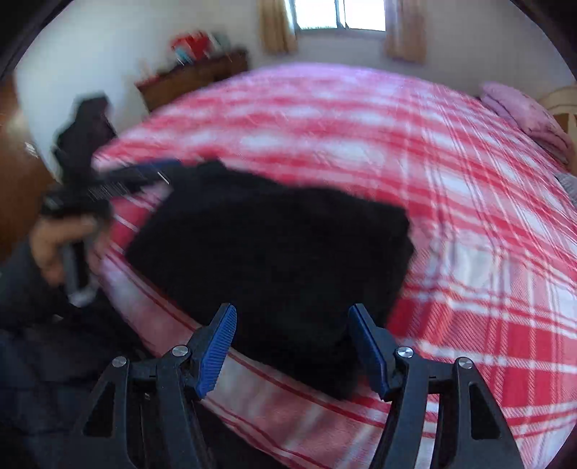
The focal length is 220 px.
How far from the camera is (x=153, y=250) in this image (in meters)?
0.21

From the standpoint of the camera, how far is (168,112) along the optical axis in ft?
1.93

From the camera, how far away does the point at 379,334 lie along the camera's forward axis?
85mm

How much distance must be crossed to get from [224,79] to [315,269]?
8.462 ft

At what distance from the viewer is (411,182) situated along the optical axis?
241 mm

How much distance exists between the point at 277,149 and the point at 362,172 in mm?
142

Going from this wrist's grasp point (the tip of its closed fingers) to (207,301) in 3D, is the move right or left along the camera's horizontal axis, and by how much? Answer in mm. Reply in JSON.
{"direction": "left", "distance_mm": 69}

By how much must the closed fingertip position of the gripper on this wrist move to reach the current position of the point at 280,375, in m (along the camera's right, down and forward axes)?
(-0.008, 0.051, 0.006)

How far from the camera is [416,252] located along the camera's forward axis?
170 millimetres

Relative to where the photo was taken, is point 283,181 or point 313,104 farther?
point 313,104

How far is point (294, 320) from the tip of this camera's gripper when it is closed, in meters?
0.02

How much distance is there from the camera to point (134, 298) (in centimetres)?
19.9

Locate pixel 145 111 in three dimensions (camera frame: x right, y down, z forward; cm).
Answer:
(-150.4, -142.1, 160.4)

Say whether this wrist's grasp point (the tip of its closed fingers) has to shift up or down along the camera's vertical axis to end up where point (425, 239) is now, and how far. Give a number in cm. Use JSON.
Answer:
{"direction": "up", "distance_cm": 4.5}

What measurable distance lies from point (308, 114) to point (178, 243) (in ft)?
1.24

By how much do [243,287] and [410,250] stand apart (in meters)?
0.14

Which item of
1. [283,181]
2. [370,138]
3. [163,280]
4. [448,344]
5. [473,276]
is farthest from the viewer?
[370,138]

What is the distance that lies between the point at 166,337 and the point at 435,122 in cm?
63.6

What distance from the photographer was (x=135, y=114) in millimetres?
1522

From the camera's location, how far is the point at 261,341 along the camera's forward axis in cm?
14.4

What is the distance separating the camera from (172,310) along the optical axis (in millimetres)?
185

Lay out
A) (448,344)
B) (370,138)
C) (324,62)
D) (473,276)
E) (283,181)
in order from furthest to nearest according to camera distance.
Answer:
(324,62)
(370,138)
(283,181)
(473,276)
(448,344)

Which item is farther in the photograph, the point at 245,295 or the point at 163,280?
the point at 163,280

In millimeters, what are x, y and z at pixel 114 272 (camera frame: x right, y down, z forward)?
(-233, 32, 224)

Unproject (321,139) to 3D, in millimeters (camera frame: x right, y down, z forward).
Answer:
(50, -177, 328)

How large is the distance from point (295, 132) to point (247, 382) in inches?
14.92

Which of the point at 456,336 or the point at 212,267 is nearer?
the point at 456,336
